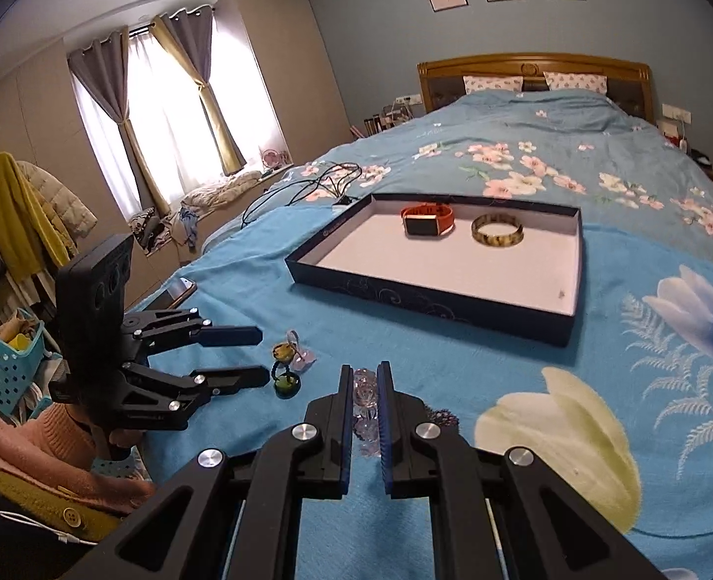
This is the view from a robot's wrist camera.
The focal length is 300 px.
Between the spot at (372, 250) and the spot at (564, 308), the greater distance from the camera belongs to the spot at (372, 250).
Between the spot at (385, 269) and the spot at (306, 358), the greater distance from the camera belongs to the spot at (385, 269).
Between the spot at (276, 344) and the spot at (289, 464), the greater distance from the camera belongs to the spot at (276, 344).
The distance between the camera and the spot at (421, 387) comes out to 201 millimeters.
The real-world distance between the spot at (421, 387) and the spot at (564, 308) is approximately 139 millimeters.
